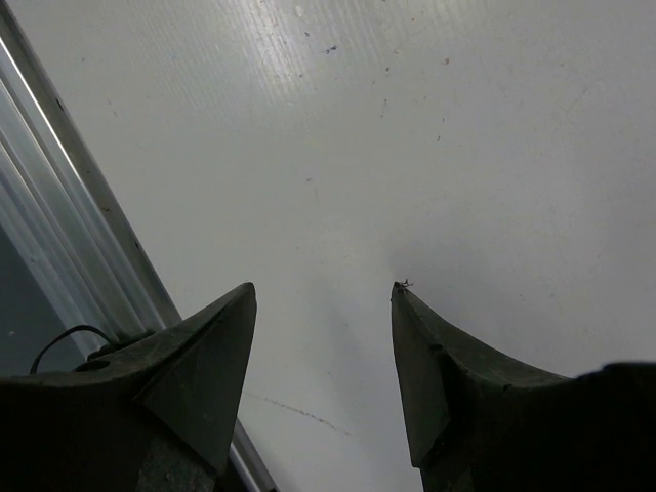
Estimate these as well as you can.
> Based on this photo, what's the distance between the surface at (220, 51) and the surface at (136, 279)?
6.8in.
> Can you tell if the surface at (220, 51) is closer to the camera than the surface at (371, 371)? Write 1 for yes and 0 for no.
1
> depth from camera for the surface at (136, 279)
11.8in.
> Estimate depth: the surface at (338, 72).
8.9in.
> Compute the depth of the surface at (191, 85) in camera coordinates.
9.7in.
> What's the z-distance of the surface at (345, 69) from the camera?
8.8in.
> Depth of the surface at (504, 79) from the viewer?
8.2in.
